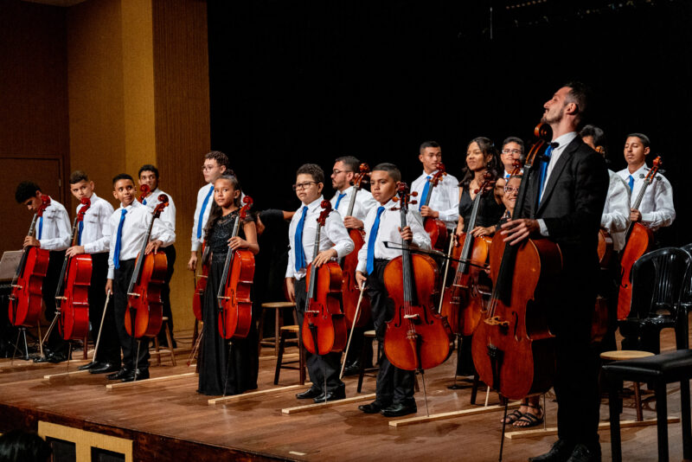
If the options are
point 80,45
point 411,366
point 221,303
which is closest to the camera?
point 411,366

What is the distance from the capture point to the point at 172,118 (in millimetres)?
8188

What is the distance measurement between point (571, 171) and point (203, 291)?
3493 millimetres

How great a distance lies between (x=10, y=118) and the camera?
28.6ft

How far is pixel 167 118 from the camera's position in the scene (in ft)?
26.8

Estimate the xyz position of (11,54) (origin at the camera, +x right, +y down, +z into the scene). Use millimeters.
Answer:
(-3514, -1859, 8703)

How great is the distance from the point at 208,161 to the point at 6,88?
368 centimetres

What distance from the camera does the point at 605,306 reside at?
13.7 feet

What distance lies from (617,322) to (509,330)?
1.82 metres

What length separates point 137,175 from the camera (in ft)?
27.2

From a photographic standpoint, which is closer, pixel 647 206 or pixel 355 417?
pixel 355 417

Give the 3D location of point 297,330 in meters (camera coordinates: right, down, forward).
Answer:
(-0.31, 0.62, 5.22)

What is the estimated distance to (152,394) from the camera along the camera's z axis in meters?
5.23

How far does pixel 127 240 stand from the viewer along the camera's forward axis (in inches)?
225

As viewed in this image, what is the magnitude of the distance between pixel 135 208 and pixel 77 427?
5.98 feet

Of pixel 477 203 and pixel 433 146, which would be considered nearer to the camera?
pixel 477 203

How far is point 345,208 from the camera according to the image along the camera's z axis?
6129 mm

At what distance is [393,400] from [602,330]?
1163 mm

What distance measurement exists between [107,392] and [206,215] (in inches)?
68.5

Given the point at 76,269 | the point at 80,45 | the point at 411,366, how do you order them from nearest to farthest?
the point at 411,366, the point at 76,269, the point at 80,45

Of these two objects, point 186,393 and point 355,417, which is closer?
point 355,417

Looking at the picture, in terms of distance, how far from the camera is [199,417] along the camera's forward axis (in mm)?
4484

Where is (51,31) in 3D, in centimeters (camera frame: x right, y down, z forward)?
(-320, -216, 898)
